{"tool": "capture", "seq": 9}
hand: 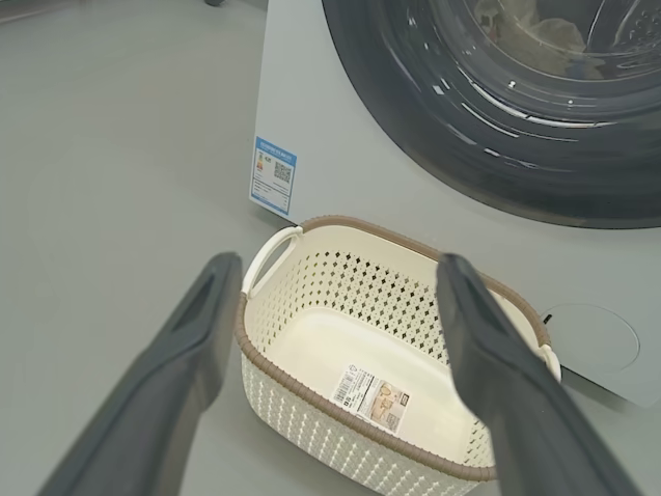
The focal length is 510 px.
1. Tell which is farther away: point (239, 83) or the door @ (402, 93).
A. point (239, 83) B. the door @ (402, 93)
A. point (239, 83)
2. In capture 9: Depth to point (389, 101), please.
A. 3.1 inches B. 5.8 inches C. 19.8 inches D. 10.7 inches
C. 19.8 inches
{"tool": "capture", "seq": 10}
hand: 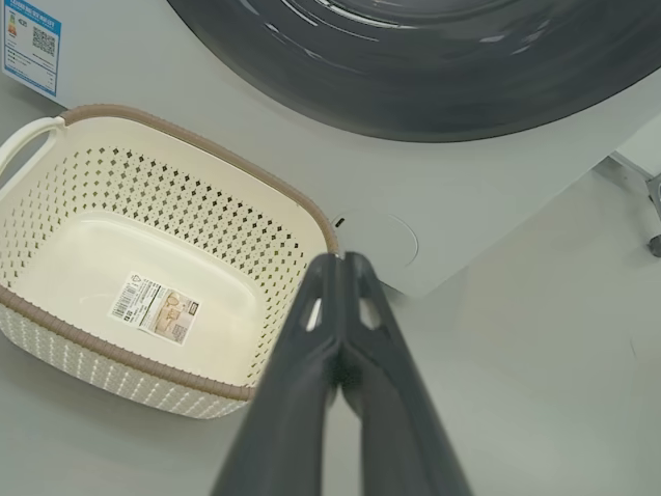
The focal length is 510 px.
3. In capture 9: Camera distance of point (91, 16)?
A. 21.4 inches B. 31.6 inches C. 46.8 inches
C. 46.8 inches
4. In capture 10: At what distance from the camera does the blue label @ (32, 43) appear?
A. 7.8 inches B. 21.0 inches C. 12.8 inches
B. 21.0 inches
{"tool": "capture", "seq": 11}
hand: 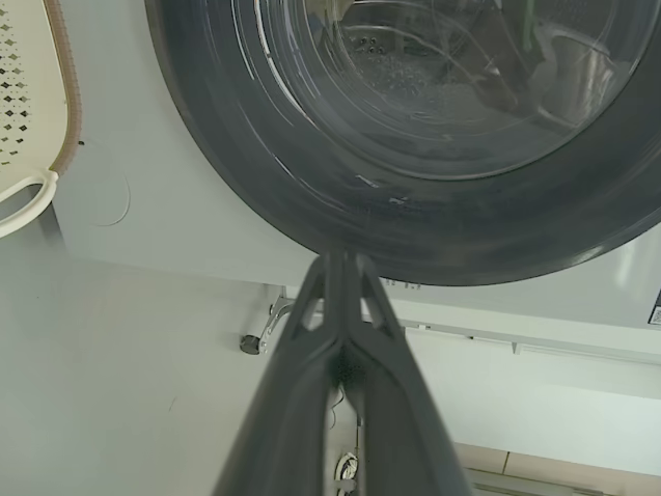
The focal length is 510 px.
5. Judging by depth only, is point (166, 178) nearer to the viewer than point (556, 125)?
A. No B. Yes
A. No
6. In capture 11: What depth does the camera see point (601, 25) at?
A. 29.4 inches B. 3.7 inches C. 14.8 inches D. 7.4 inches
C. 14.8 inches
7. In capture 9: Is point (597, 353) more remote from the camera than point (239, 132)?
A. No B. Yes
A. No
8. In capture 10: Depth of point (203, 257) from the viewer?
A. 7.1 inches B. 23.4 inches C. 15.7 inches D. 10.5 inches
B. 23.4 inches
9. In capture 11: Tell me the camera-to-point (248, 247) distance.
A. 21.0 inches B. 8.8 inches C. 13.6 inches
A. 21.0 inches
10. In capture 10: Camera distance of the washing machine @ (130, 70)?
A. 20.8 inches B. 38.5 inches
A. 20.8 inches
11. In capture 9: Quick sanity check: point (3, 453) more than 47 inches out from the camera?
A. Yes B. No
B. No
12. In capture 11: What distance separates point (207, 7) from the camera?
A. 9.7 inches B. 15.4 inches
B. 15.4 inches
